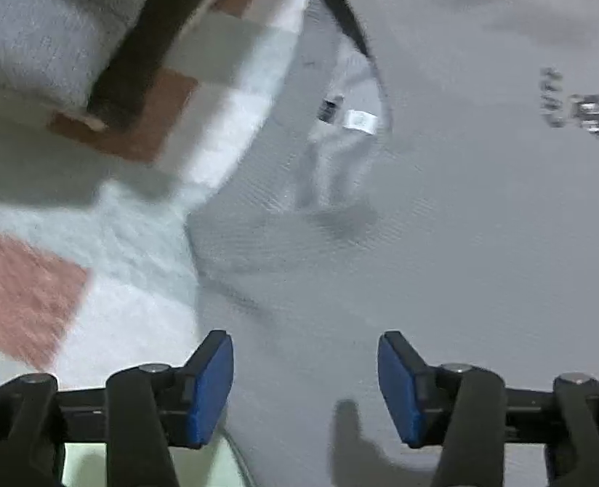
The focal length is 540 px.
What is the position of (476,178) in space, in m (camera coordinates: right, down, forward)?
(0.099, -0.036, 0.289)

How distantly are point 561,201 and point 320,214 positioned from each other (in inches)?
5.68

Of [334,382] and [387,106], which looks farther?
[387,106]

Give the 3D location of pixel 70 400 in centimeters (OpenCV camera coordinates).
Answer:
(-4.3, 3.0, 9.2)

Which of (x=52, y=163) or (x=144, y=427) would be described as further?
(x=52, y=163)

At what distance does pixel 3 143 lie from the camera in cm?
26.6

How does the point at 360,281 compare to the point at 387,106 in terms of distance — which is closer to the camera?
the point at 360,281

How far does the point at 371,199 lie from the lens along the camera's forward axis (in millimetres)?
276

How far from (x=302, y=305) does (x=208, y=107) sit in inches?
5.01

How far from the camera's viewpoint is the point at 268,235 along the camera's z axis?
264 millimetres

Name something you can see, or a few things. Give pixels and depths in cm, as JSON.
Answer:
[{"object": "checked blanket", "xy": [20, 292], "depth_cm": 23.1}, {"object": "grey T-shirt", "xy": [551, 241], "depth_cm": 27.6}]

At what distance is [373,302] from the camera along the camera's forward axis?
0.250m

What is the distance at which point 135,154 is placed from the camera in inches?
10.83

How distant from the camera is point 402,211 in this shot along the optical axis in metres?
0.274

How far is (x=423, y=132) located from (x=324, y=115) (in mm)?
58

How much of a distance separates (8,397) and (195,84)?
9.86 inches

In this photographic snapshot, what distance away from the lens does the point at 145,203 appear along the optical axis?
0.861 feet

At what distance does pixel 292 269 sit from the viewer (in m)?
0.256
